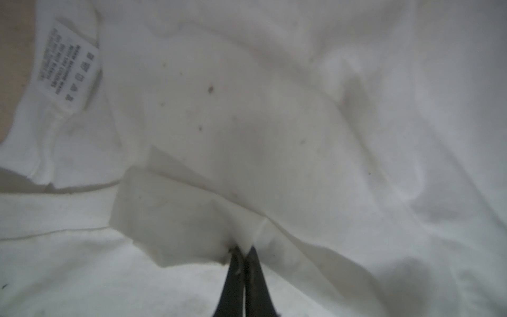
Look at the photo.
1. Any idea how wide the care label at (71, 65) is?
Approximately 26 millimetres.
